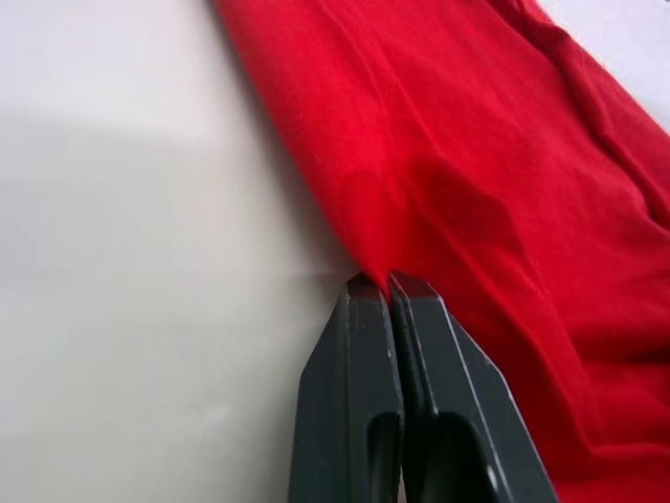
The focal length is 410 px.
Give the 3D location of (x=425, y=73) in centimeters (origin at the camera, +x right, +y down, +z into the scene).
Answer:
(3.3, -6.6, 15.3)

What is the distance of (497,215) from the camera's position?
10.9 centimetres

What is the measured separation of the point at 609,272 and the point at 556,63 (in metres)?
0.132

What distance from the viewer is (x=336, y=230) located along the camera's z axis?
95 millimetres

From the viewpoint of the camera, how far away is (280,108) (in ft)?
0.354

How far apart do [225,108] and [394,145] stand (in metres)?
0.051

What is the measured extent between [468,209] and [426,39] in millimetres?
104

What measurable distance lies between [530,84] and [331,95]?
129 mm

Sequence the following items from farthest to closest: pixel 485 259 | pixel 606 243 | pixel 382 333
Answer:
pixel 606 243
pixel 485 259
pixel 382 333

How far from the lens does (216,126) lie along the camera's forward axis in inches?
4.57

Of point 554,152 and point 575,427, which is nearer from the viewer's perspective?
point 575,427

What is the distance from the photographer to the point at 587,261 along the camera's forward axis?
0.435 feet

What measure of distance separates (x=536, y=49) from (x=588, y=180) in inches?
3.81

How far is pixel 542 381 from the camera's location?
8.6 centimetres

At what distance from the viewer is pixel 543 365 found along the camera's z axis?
0.086 m

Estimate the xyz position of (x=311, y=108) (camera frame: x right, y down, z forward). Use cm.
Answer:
(-0.6, -3.7, 10.7)

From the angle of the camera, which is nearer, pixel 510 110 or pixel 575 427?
pixel 575 427

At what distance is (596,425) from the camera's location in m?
0.088

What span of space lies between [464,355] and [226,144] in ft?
0.278

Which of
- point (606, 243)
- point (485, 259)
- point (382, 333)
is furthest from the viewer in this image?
point (606, 243)

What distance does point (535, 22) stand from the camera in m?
0.220

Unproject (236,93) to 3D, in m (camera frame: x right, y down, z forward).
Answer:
(-0.031, -0.048, 0.126)
